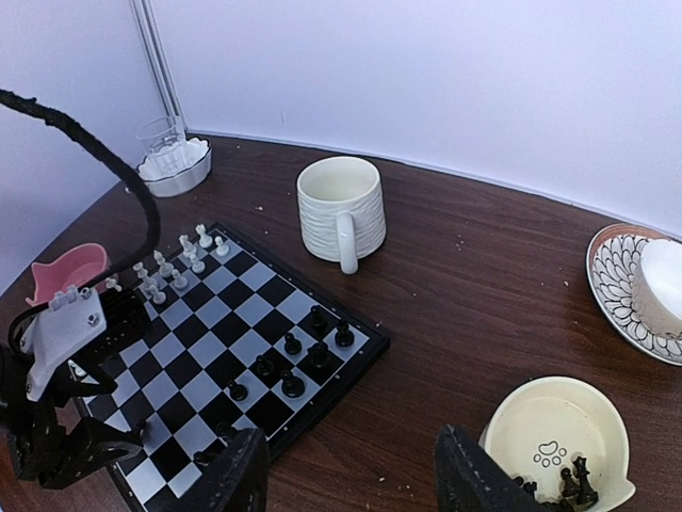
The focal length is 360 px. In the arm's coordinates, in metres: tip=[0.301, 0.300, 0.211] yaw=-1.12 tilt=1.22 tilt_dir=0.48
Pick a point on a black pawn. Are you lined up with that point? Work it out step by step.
Black pawn: at (344, 336)
Where the gripper would land, going straight down: (377, 510)
Error right in the image ≈ -0.021 m
Error up in the image ≈ 0.151 m
Image right, in the arm's axes = (cos(yaw), sin(yaw)) = (cos(-1.12), sin(-1.12)) = (0.436, -0.900)
Image up, in the arm's axes = (-sin(yaw), cos(yaw)) = (0.900, 0.436)
Move = error right × image right + error up × image up = -0.021 × (0.436, -0.900) + 0.151 × (0.900, 0.436) = (0.127, 0.085) m
Target = tip + move = (0.301, 0.300) + (0.127, 0.085) = (0.428, 0.385) m
Length of the move = √(0.127² + 0.085²) = 0.153 m
Lined up (within 0.02 m)? 0.153 ≥ 0.02, so no
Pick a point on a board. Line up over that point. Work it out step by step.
Board: at (207, 335)
Where the gripper would land, going straight down: (377, 510)
Error right in the image ≈ -0.159 m
Error up in the image ≈ 0.159 m
Image right, in the arm's axes = (cos(yaw), sin(yaw)) = (cos(-1.12), sin(-1.12)) = (0.436, -0.900)
Image up, in the arm's axes = (-sin(yaw), cos(yaw)) = (0.900, 0.436)
Move = error right × image right + error up × image up = -0.159 × (0.436, -0.900) + 0.159 × (0.900, 0.436) = (0.074, 0.212) m
Target = tip + move = (0.301, 0.300) + (0.074, 0.212) = (0.375, 0.512) m
Length of the move = √(0.074² + 0.212²) = 0.225 m
Lined up before the move (within 0.02 m)? 0.225 ≥ 0.02, so no
